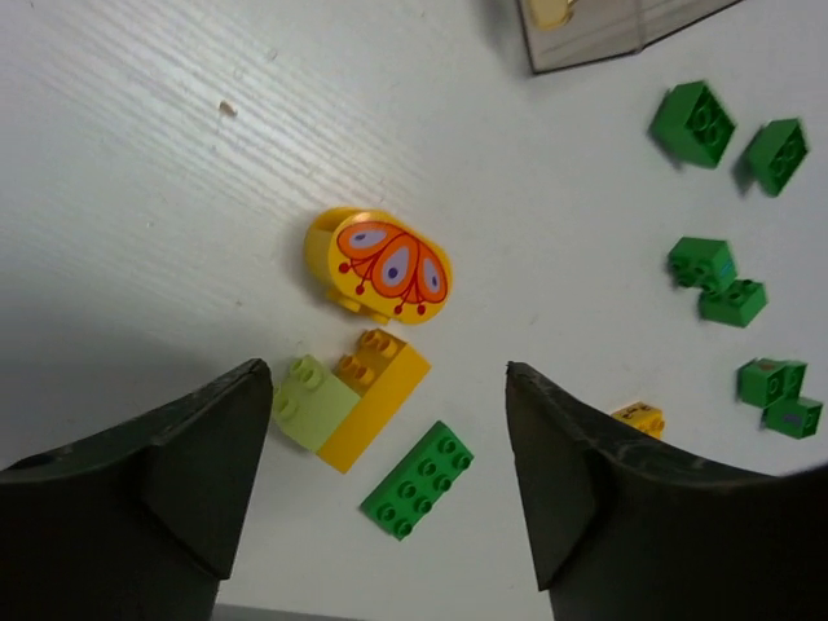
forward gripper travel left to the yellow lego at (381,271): 0.069 m.
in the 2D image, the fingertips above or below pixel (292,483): Above.
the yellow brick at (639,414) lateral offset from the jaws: Right: 0.172 m.
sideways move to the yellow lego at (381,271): Left: 0.005 m.
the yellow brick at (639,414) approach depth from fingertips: 0.092 m.
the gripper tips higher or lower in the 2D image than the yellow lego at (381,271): Lower.
